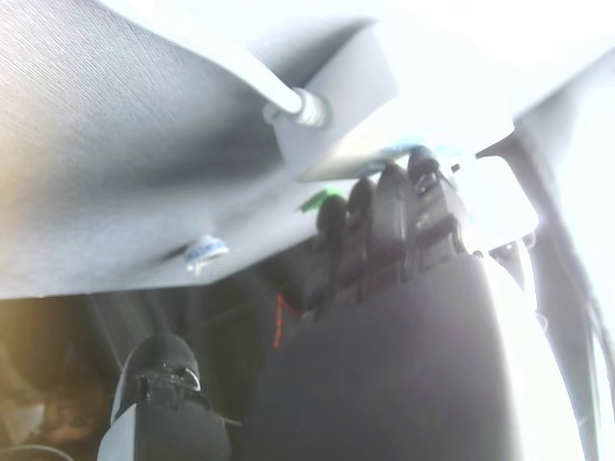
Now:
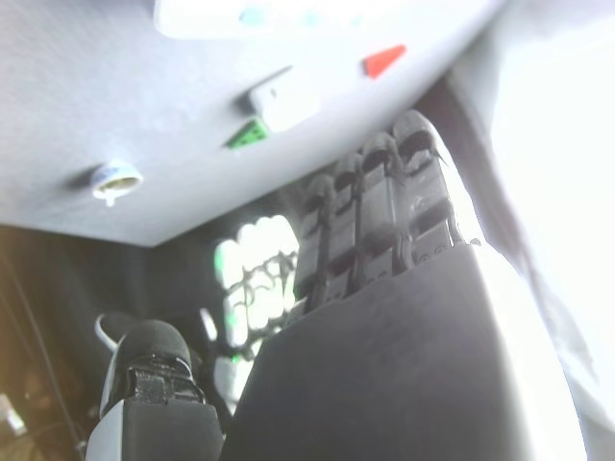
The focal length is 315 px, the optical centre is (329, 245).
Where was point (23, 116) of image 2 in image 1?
[143, 223]
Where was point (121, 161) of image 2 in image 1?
[210, 237]
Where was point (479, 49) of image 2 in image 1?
[554, 103]
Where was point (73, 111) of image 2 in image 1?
[184, 212]
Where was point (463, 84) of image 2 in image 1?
[534, 136]
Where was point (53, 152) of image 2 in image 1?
[158, 240]
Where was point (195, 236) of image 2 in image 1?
[251, 274]
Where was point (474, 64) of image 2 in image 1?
[547, 118]
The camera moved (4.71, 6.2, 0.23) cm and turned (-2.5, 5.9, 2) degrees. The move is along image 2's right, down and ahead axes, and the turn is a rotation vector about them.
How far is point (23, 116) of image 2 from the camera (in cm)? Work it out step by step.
Same point in image 1: (143, 223)
Lens distortion: too large to triangulate
Estimated depth ≈ 19.3 cm
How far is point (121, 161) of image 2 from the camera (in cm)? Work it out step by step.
Same point in image 1: (210, 237)
Lens distortion: small
With the camera's turn undone = (210, 237) rotated by (2.5, -5.9, -2) degrees = (171, 227)
Parallax in y = 227 - 161 = 66 px
Pixels from centre = 227 - 245 = -18 px
Depth = (focal length · move down - pixels from centre · move ahead) / parallax = (315 · 6.2 - (-18) · 0.23) / 66 = (1953 - (-4.14)) / 66 = 1957.14 / 66 = 29.7 cm
